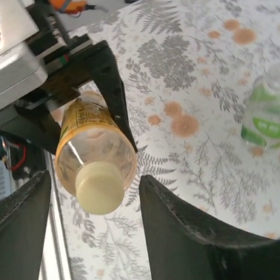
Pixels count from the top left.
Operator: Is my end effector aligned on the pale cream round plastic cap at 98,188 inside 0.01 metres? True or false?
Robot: False.
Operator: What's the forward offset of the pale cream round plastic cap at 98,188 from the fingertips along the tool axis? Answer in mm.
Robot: 9 millimetres.
